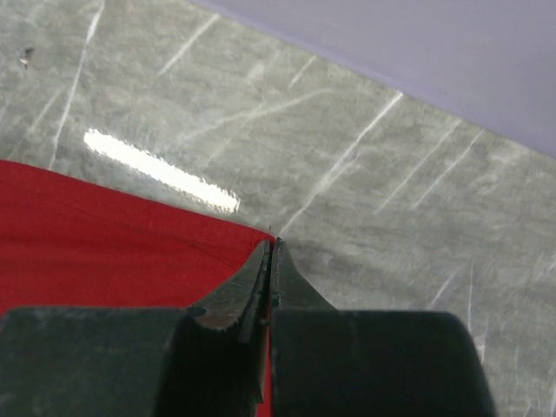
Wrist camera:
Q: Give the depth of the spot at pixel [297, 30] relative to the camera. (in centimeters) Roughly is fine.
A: 25 centimeters
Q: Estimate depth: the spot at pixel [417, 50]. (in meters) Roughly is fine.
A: 0.25 meters
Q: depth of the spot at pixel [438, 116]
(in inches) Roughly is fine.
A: 10 inches
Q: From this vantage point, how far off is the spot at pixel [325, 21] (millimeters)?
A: 251 millimeters
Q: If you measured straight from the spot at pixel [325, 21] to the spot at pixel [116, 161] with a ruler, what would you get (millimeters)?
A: 187 millimeters
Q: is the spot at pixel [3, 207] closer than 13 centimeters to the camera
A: no
